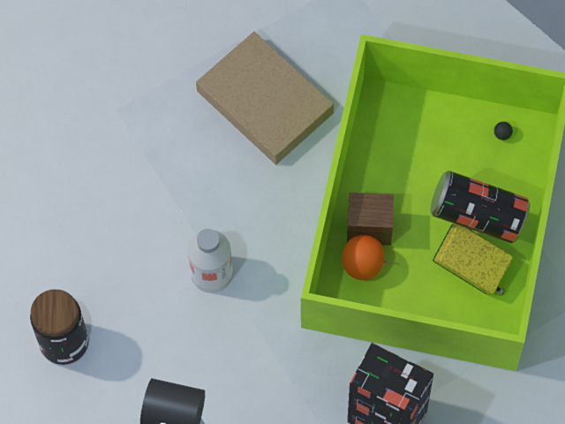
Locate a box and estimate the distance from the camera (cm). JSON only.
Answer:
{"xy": [265, 97], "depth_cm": 302.9}

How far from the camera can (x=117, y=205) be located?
300.3 centimetres

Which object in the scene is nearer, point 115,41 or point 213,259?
point 213,259

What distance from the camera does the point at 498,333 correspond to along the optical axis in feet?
9.18

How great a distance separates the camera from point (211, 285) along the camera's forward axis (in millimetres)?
2924

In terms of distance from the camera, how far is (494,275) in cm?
291.2

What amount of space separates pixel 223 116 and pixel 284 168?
11.9 cm

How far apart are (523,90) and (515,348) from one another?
396mm

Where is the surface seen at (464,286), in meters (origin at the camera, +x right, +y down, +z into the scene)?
(0.252, 0.103, 2.948)

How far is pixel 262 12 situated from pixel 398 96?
24.0cm

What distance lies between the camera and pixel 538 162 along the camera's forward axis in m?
3.02

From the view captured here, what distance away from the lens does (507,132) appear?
301.1 centimetres

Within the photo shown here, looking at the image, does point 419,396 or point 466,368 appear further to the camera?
point 466,368

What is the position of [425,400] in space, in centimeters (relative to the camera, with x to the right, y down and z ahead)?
(18.8, 24.7, 278.8)

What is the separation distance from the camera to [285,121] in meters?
3.01

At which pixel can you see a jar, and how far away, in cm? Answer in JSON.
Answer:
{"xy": [59, 327], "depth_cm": 279.9}

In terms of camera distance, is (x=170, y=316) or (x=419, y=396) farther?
(x=170, y=316)

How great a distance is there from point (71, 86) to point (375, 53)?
0.45 metres

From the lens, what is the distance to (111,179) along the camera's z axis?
118.83 inches
